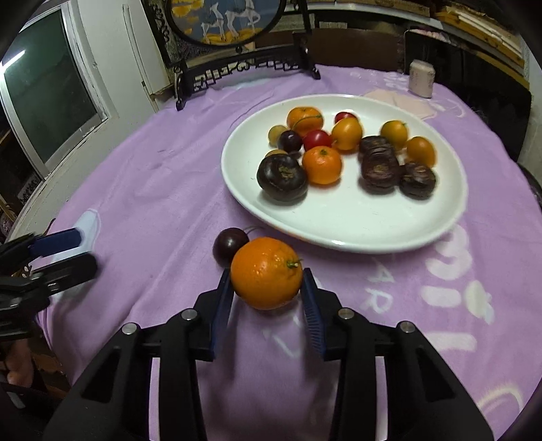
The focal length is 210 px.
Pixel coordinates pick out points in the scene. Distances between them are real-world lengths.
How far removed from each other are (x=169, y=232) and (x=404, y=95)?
509 millimetres

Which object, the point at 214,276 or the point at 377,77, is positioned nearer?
the point at 214,276

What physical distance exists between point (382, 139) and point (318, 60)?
1.10 m

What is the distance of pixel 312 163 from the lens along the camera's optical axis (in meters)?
0.17

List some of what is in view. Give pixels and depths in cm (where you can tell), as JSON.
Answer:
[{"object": "small dark round fruit", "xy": [231, 244], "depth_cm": 14.2}, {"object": "large orange", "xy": [266, 273], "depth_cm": 10.1}, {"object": "dark carved stand", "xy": [223, 19]}, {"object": "window", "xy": [46, 94]}, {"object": "small pale jar", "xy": [421, 78], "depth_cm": 30.1}, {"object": "white plate", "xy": [339, 220], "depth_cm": 16.3}]

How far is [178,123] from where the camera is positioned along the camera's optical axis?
0.39m

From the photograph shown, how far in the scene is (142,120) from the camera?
1129mm

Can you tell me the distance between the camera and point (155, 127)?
41.1 cm

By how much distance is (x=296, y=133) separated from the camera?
0.674 feet

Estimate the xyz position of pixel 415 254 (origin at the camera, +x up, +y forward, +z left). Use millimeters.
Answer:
(-27, 137, -115)

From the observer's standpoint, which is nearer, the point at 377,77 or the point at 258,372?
the point at 258,372

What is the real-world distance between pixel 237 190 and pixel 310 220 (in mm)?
62

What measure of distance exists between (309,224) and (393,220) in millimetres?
72

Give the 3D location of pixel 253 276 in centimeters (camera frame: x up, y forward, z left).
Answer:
(-2.8, 10.2, 0.9)

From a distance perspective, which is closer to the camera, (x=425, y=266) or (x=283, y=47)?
(x=425, y=266)

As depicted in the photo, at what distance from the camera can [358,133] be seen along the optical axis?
19.6cm

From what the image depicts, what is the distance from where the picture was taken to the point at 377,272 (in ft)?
0.44

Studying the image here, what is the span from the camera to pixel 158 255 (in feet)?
0.57
